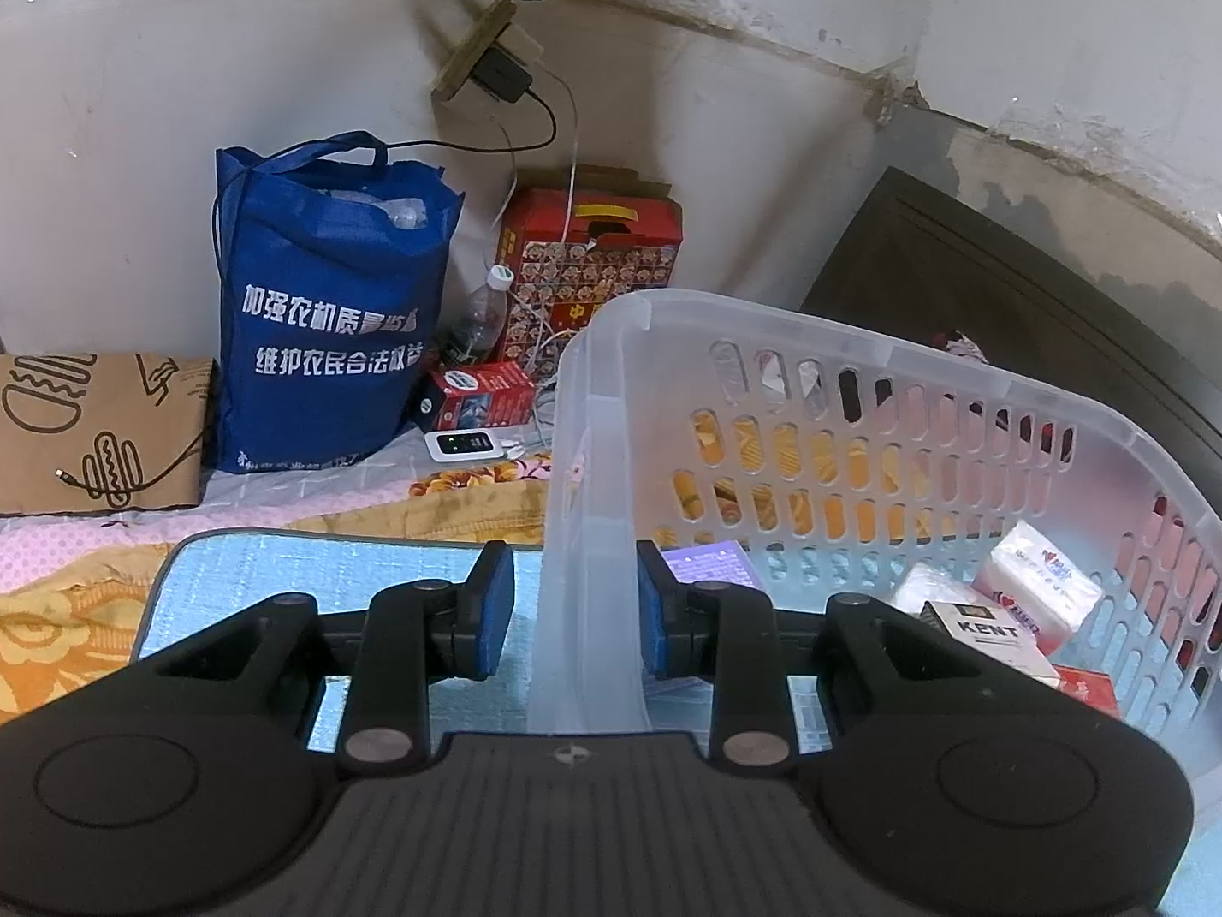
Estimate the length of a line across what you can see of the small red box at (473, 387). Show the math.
True size ≈ 8.4 cm
Edge pixels: (471, 365), (477, 428)
Size in the image = √((477 - 471)² + (428 - 365)²) = 63 px
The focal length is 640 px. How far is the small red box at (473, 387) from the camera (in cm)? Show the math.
Depth = focal length × true size / size in the image = 640 × 8.4 / 63 = 85.3 cm
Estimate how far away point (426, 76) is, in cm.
64.0
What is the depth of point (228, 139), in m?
0.573
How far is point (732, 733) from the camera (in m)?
0.063
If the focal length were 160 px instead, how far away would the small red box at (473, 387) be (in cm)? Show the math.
Depth = focal length × true size / size in the image = 160 × 8.4 / 63 = 21.3 cm
